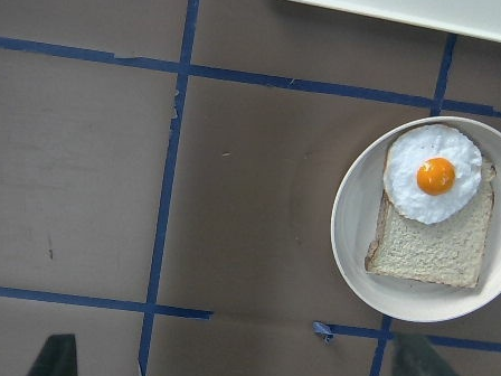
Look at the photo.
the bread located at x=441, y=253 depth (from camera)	49.5 centimetres
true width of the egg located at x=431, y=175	8.9 centimetres
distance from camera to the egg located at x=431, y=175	46.4 centimetres
